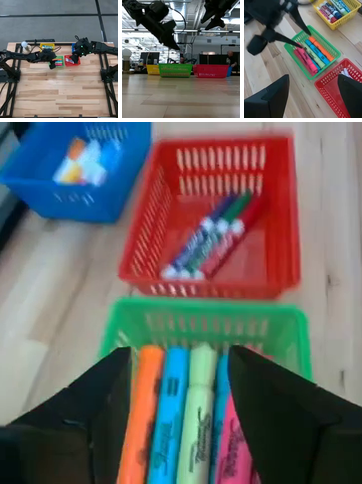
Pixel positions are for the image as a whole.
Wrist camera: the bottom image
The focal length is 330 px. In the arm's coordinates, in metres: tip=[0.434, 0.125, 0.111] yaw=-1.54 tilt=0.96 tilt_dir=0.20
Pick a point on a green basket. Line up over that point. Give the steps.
Green basket: at (132, 324)
Spot straight below the gripper: (209, 430)
Error right in the image ≈ -0.042 m
Error up in the image ≈ 0.062 m
Image right, in the arm's axes = (cos(yaw), sin(yaw)) = (cos(-1.54), sin(-1.54)) = (0.031, -1.000)
Image up, in the arm's axes = (-sin(yaw), cos(yaw)) = (1.000, 0.031)
Move = error right × image right + error up × image up = -0.042 × (0.031, -1.000) + 0.062 × (1.000, 0.031) = (0.061, 0.044) m
New position = tip + move = (0.434, 0.125) + (0.061, 0.044) = (0.495, 0.169) m
Length of the move = √(0.061² + 0.044²) = 0.075 m
Lined up before moving (within 0.02 m)? 0.075 ≥ 0.02, so no
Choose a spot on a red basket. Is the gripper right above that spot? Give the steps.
Red basket: at (271, 273)
Spot straight below the gripper: (209, 430)
Error right in the image ≈ 0.055 m
Error up in the image ≈ 0.110 m
Image right, in the arm's axes = (cos(yaw), sin(yaw)) = (cos(-1.54), sin(-1.54)) = (0.031, -1.000)
Image up, in the arm's axes = (-sin(yaw), cos(yaw)) = (1.000, 0.031)
Move = error right × image right + error up × image up = 0.055 × (0.031, -1.000) + 0.110 × (1.000, 0.031) = (0.112, -0.052) m
New position = tip + move = (0.434, 0.125) + (0.112, -0.052) = (0.546, 0.073) m
Length of the move = √(0.112² + (-0.052)²) = 0.123 m
Lined up (within 0.02 m)? 0.123 ≥ 0.02, so no
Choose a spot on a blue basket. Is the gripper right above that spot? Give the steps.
Blue basket: at (81, 167)
Spot straight below the gripper: (209, 430)
Error right in the image ≈ -0.110 m
Error up in the image ≈ 0.272 m
Image right, in the arm's axes = (cos(yaw), sin(yaw)) = (cos(-1.54), sin(-1.54)) = (0.031, -1.000)
Image up, in the arm's axes = (-sin(yaw), cos(yaw)) = (1.000, 0.031)
Move = error right × image right + error up × image up = -0.110 × (0.031, -1.000) + 0.272 × (1.000, 0.031) = (0.269, 0.118) m
New position = tip + move = (0.434, 0.125) + (0.269, 0.118) = (0.703, 0.243) m
Length of the move = √(0.269² + 0.118²) = 0.294 m
Lined up (within 0.02 m)? 0.294 ≥ 0.02, so no
